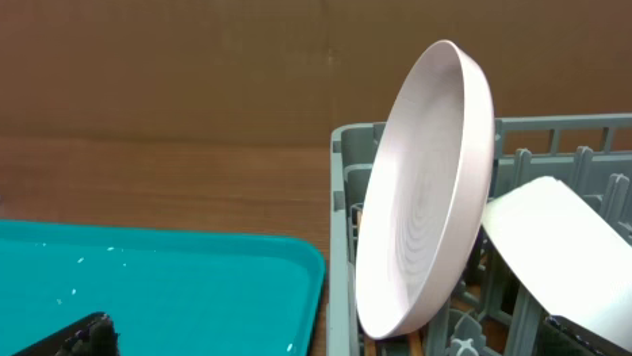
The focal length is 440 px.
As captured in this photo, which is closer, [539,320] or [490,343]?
[539,320]

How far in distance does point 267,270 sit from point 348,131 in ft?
0.48

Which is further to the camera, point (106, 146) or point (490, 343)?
point (106, 146)

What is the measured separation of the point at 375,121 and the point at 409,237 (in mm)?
336

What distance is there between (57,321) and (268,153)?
1.134 ft

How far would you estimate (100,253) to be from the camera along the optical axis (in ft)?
1.41

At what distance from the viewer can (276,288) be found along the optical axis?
0.37 m

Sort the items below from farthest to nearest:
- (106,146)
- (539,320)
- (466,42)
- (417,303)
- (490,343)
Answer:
(106,146)
(466,42)
(490,343)
(539,320)
(417,303)

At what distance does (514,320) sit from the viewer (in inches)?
10.03

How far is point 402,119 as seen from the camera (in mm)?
334

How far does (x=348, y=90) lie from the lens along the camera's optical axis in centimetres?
59.1

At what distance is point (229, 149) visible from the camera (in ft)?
2.15

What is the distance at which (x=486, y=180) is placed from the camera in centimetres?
18.2

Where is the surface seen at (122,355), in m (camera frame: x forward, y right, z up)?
(0.316, -0.138, -0.127)

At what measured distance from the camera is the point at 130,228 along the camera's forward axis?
1.553 feet

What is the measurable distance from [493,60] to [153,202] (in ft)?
1.45

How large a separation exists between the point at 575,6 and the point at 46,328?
60.6cm

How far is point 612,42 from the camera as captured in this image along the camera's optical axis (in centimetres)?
49.0

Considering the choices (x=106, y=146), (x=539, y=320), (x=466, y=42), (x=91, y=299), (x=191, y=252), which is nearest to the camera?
(x=539, y=320)

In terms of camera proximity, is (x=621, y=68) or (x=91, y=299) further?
(x=621, y=68)

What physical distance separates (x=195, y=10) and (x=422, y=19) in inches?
11.83

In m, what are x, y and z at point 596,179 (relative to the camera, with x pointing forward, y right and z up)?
(0.404, 0.263, -0.001)

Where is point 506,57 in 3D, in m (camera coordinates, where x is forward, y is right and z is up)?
(0.524, 0.231, 0.146)
